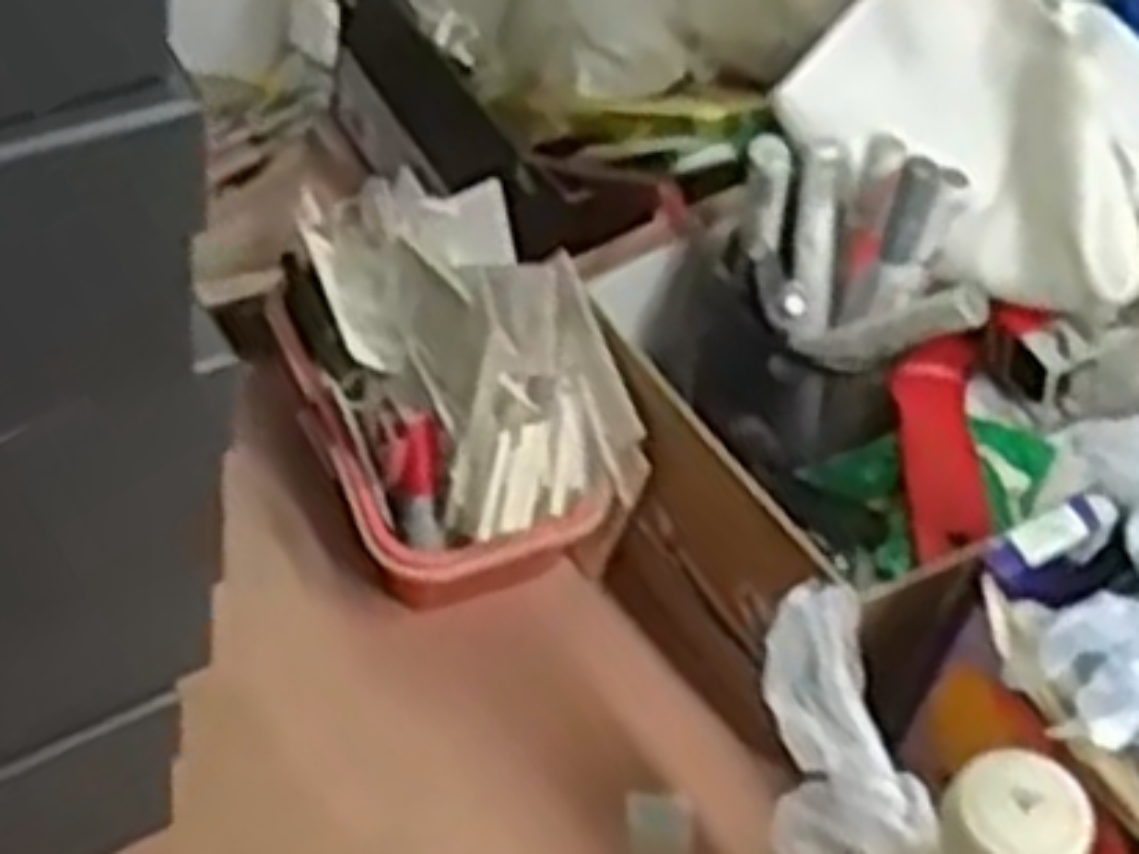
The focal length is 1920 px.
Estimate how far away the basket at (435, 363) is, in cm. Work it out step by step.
Edges: (366, 180), (531, 575)
True span ≈ 17.6 cm
Apparent span = √((531 − 366)² + (575 − 180)²) = 428 px
Distance from the camera = focal length × true span / apparent span = 1920 × 17.6 / 428 = 79.0 cm
